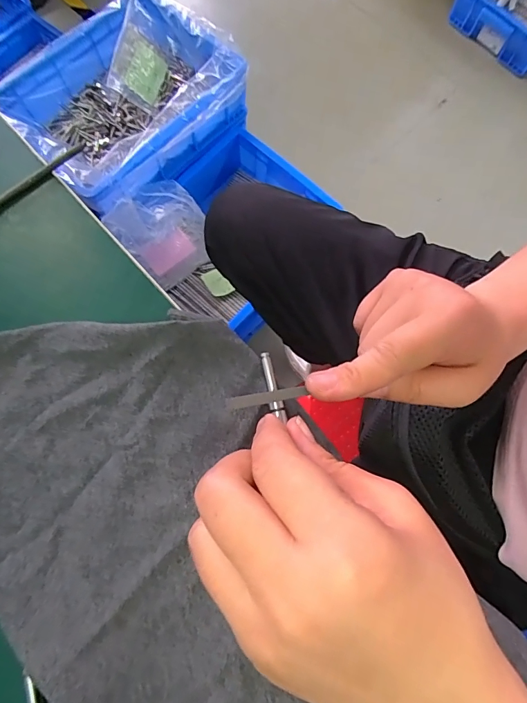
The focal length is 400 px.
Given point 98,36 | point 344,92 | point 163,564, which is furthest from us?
point 344,92

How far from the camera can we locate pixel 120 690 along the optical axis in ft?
0.50

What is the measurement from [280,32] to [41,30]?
0.59m

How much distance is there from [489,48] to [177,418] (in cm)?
147.2

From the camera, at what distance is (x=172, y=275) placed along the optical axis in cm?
78.1

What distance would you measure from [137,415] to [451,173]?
127.1 cm

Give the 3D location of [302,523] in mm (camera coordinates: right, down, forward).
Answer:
(12, 52, 121)

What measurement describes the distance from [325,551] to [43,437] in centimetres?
13.5

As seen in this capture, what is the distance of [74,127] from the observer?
770 mm

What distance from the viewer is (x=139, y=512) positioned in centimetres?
17.2

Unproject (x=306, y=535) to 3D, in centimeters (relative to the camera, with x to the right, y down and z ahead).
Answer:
(1.3, 5.5, 11.9)

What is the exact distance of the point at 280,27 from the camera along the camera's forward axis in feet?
3.52

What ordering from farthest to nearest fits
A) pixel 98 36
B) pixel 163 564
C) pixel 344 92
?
pixel 344 92 → pixel 98 36 → pixel 163 564

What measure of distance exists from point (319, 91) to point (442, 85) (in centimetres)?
35.5

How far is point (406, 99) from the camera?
1072 millimetres

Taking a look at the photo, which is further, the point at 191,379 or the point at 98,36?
the point at 98,36

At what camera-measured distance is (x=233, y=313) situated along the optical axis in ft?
2.63

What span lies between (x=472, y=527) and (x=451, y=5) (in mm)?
1451

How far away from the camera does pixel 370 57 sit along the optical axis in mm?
1063

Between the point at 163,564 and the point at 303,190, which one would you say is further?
the point at 303,190

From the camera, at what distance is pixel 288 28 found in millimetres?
1059

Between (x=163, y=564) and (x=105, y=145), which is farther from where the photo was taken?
(x=105, y=145)

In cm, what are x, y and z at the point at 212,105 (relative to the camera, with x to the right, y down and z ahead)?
(-9.2, -44.7, 71.8)
